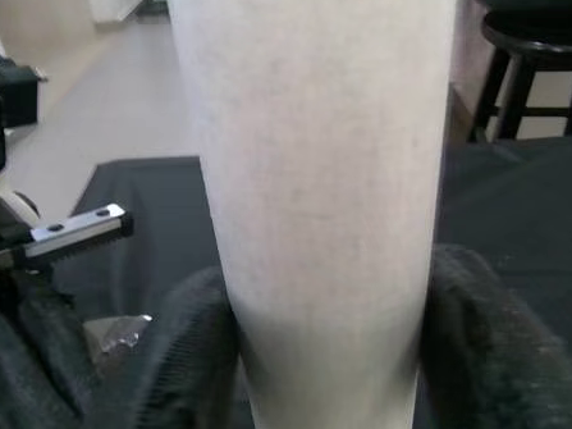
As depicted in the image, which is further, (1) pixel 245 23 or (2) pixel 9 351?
(2) pixel 9 351

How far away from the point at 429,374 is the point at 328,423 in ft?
0.059

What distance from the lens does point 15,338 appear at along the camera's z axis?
163 mm

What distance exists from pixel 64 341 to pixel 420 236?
0.134 meters

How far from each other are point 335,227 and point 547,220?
1.319ft

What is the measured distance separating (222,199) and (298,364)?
0.090 ft

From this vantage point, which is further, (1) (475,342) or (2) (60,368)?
(2) (60,368)

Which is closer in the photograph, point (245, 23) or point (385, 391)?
point (245, 23)

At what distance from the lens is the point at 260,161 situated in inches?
2.41

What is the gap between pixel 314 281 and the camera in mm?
67

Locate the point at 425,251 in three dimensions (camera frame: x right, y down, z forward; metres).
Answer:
(0.020, 0.005, 0.072)

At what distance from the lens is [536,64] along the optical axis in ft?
2.844

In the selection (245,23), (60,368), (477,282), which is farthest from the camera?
(60,368)

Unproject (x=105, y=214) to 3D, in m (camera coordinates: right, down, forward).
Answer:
(-0.077, 0.000, 0.221)

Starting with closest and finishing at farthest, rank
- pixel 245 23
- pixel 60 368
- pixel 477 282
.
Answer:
1. pixel 245 23
2. pixel 477 282
3. pixel 60 368

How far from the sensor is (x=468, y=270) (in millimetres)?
80

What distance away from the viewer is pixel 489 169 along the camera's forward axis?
18.43 inches

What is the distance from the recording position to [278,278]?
6.9cm

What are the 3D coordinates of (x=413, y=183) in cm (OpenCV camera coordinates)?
(1.6, -0.4, 6.5)

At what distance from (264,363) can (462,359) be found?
3.0cm

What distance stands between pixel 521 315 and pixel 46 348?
143mm

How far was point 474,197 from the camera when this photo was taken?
43.5 centimetres

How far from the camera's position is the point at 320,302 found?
0.069 m
